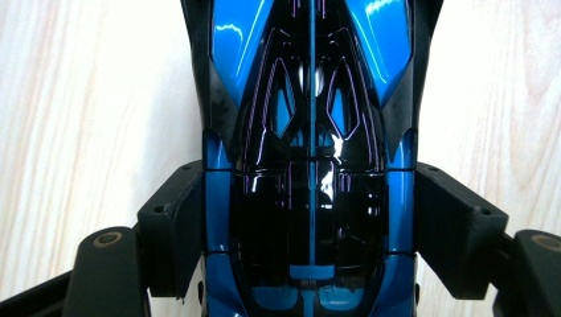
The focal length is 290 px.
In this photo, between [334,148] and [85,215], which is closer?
[334,148]

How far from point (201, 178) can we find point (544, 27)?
6.63 inches

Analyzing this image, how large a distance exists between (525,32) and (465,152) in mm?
63

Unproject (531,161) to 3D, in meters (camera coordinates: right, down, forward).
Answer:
(0.118, 0.001, 0.134)

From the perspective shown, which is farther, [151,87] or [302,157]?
[151,87]

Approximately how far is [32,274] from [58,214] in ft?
0.115

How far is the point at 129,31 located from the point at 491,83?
0.181 meters

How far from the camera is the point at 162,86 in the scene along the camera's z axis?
0.146 meters

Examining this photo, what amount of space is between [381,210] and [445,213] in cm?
1.5

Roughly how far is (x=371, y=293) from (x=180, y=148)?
0.361 feet

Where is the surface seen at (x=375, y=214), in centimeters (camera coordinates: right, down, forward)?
(2.4, 1.4, 7.4)

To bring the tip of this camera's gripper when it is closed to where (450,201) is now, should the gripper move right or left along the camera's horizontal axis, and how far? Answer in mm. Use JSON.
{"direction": "right", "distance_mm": 31}

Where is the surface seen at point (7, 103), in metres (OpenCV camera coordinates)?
(-0.145, -0.029, 0.152)

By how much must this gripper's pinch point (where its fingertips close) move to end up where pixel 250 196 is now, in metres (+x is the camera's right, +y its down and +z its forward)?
(-0.017, 0.002, -0.040)

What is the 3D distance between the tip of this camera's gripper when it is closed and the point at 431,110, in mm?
74

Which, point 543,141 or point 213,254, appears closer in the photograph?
point 213,254

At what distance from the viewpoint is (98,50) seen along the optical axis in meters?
0.148

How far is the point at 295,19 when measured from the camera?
7.1 cm

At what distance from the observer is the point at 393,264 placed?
7.5 centimetres

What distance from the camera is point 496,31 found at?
135 mm

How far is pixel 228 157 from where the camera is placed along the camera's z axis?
7.5 centimetres

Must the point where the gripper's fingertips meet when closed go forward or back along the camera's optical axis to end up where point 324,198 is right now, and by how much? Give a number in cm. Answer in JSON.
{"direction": "back", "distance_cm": 4.2}

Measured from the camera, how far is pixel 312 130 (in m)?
0.072

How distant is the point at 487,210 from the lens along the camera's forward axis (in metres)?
0.063

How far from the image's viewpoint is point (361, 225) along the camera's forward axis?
0.073m
